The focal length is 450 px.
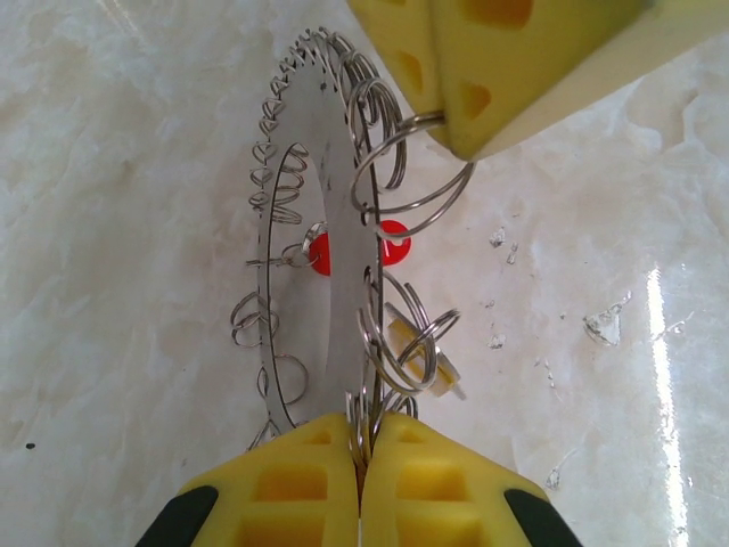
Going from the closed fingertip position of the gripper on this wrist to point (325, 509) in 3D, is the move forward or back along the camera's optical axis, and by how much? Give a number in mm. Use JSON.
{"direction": "back", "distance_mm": 35}

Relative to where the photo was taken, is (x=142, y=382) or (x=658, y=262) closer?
(x=658, y=262)

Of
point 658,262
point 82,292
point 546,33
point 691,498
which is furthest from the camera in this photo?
point 82,292

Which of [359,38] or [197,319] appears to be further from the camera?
[359,38]

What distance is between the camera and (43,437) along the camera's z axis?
0.218m

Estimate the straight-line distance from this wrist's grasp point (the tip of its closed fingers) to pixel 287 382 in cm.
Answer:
11.2

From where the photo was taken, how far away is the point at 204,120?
268mm

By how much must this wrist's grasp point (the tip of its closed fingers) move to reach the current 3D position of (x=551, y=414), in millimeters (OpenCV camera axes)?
(75, 19, 78)

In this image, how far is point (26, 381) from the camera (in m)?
0.232

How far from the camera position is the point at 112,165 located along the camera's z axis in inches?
10.69

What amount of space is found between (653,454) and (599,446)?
0.69 inches

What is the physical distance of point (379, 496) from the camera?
0.203 feet

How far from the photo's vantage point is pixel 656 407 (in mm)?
165

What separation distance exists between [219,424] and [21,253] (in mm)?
172

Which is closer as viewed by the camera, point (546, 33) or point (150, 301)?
point (546, 33)

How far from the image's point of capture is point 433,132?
0.223ft

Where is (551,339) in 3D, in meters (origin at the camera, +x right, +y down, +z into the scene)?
(0.079, 0.025, 0.182)

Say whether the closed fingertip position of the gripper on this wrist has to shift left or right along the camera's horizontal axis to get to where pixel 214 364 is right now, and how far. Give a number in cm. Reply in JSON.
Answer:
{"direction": "left", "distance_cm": 6.8}

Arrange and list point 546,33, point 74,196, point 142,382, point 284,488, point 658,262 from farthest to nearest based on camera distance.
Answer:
point 74,196 → point 142,382 → point 658,262 → point 284,488 → point 546,33

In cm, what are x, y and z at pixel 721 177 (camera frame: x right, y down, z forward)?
(15.5, -4.3, 18.9)

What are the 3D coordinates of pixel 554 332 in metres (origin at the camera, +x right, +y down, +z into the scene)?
(0.081, 0.022, 0.182)

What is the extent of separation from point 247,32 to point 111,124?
106 mm

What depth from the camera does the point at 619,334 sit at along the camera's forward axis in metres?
0.177

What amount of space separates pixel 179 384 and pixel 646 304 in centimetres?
20.7

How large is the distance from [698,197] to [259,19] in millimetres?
267

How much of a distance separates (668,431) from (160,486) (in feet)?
0.681

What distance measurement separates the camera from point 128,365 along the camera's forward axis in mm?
222
